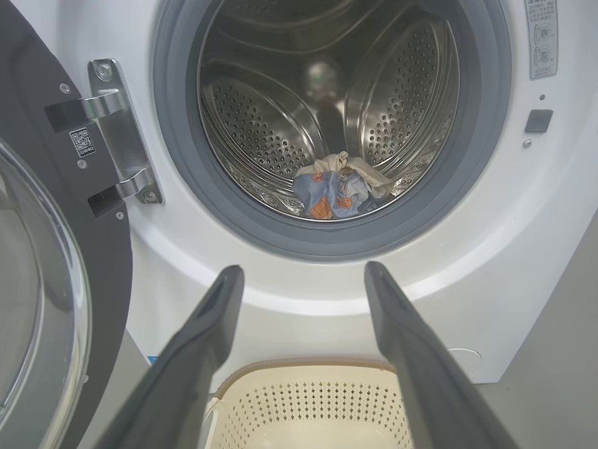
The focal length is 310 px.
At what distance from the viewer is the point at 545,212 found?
0.304 meters

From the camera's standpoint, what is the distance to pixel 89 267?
252mm

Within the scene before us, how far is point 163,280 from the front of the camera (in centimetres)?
37.4

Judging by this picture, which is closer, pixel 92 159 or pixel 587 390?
pixel 92 159

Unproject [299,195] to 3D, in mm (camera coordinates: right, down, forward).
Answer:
(1, -45, 476)

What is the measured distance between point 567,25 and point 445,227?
20.9cm

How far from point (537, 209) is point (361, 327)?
0.250 meters

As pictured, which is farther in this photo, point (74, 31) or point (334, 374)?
point (334, 374)

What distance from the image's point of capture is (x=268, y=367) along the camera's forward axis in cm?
43.6

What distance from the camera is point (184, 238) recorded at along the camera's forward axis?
1.170ft

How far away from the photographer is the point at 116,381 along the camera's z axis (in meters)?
0.558

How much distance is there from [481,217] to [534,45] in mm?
171

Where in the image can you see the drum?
[263,125]

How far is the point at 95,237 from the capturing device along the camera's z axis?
25.5 centimetres

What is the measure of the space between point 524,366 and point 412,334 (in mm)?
648

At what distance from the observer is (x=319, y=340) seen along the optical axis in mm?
429

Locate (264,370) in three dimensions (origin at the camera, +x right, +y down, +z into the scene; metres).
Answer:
(-0.049, 0.206, 0.435)

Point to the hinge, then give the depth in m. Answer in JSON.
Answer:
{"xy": [119, 143], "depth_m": 0.279}

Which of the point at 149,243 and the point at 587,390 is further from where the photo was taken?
the point at 587,390
